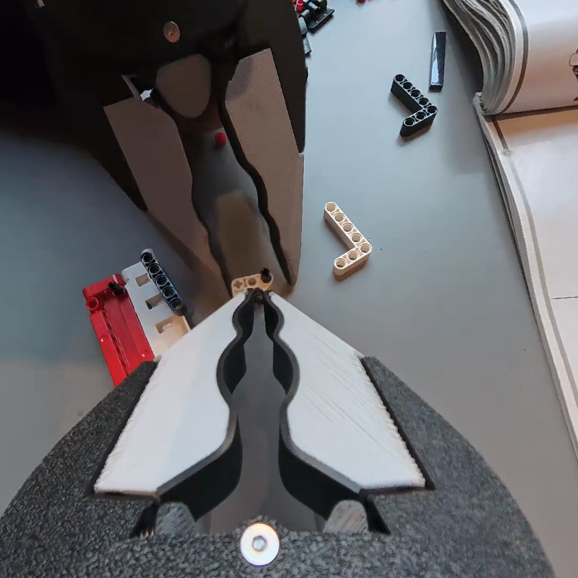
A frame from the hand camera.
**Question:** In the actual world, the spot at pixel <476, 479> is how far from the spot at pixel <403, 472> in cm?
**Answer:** 1.4 centimetres

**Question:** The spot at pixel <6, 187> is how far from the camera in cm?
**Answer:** 22.8 centimetres

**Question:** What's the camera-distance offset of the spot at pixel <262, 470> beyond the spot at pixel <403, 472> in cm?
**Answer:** 8.8 centimetres

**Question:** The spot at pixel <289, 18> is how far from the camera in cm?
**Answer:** 14.5 centimetres

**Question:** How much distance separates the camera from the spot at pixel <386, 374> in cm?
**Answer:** 9.2 centimetres

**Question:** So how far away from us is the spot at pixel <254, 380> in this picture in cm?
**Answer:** 17.1 centimetres

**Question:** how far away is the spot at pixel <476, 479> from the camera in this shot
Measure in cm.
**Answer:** 6.4 centimetres

